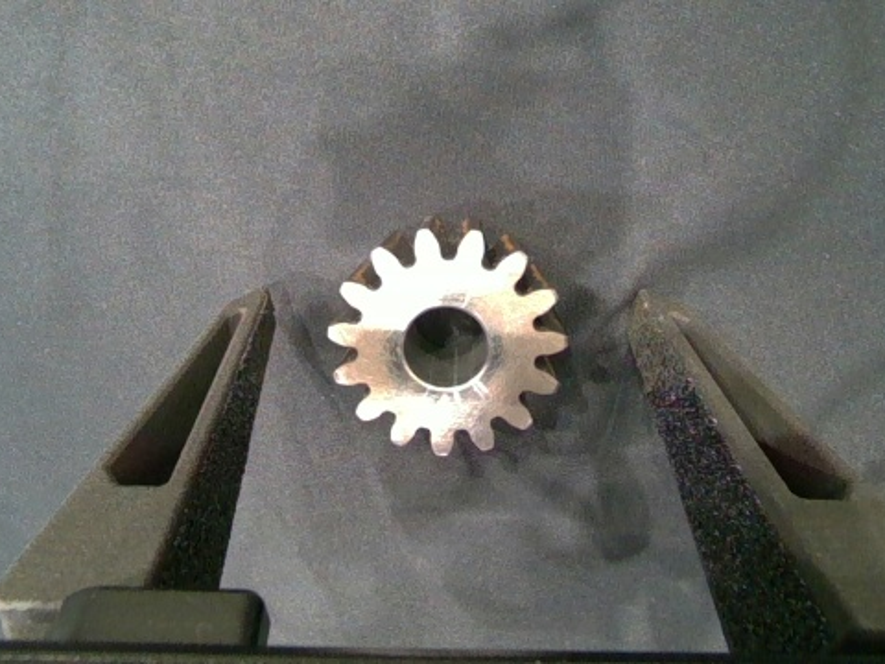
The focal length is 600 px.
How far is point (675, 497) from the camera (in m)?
0.13
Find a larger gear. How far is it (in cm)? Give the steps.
Location: (447, 340)
Edges: (434, 232), (459, 429)
Size in the image = √((459 − 434)² + (429 − 232)²) = 199 px
True size ≈ 3.6 cm
Distance from the camera = focal length × true size / size in the image = 600 × 3.6 / 199 = 10.9 cm
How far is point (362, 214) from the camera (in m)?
0.12
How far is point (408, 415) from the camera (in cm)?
11.0
